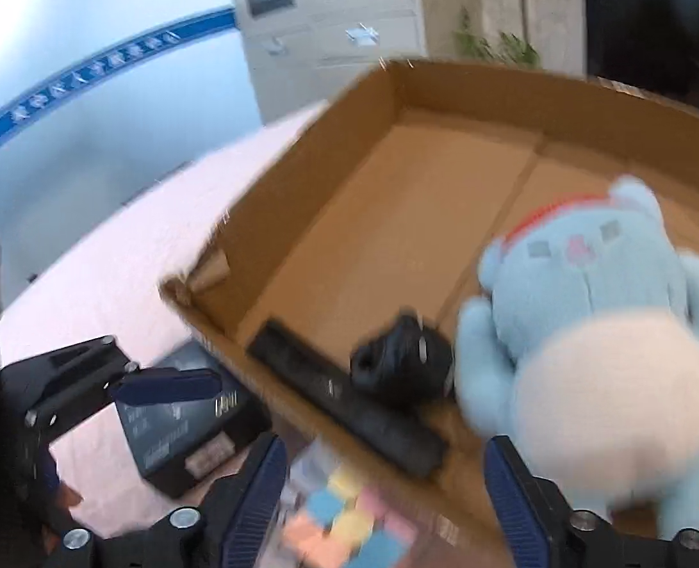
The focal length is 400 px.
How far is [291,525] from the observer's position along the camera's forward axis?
172 millimetres

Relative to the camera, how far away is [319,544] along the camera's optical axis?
162 millimetres

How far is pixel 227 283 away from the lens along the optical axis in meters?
0.323

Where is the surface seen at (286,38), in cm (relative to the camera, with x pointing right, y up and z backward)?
(-23.8, 89.1, -122.5)

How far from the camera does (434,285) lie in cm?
29.5

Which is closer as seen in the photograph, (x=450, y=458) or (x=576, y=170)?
(x=450, y=458)

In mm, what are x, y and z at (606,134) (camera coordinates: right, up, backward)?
(226, 146, -290)

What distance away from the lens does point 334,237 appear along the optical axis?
14.19 inches

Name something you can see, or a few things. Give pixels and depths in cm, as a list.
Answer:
- cardboard box [315,175]: 35.9 cm
- plush toy [603,367]: 13.9 cm

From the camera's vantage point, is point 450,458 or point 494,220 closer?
point 450,458

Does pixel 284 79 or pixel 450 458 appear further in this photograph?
pixel 284 79

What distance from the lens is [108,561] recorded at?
5.8cm

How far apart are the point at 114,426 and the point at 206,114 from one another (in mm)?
1488

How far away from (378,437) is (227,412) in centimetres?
10.7

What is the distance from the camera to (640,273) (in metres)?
0.151

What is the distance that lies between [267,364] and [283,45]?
4.498ft

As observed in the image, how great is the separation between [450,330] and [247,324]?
0.566 feet

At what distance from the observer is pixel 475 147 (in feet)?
1.184
